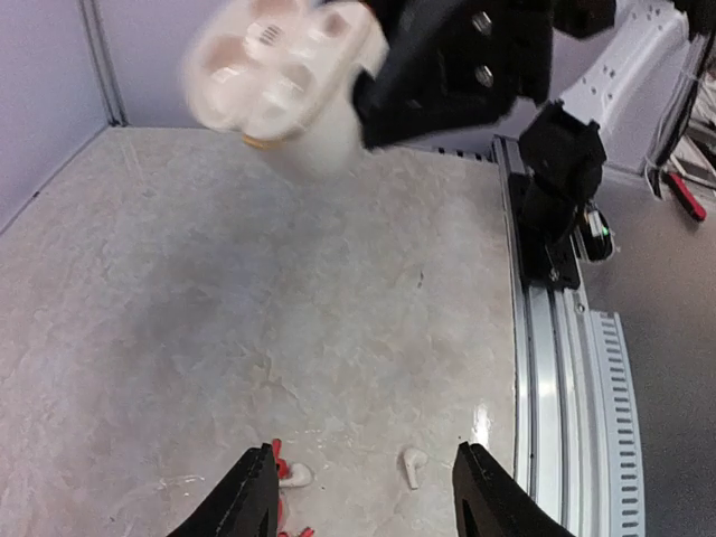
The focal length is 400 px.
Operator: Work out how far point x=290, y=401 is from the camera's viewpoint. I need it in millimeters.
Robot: I'd say 305 mm.
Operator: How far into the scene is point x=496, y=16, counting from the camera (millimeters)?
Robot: 111 mm from the camera.
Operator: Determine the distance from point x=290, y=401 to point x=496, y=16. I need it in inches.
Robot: It's about 12 in.
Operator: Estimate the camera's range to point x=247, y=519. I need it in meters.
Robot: The depth is 0.07 m.
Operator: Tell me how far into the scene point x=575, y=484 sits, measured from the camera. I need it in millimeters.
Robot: 254 mm or so.
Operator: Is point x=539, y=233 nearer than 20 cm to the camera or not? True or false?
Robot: False.
